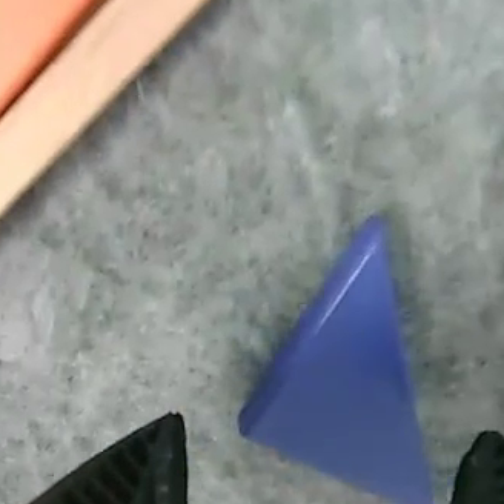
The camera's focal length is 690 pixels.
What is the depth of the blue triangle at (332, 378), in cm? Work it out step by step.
Physical span ≈ 3.1 cm
Endpoints: (251, 394), (405, 365)
Span in the image = √((405 - 251)² + (394 - 365)²) = 157 px
Distance from the camera = focal length × physical span / span in the image = 690 × 3.1 / 157 = 13.6 cm
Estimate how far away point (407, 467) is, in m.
0.145
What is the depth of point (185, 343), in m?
0.139
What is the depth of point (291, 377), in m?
0.134
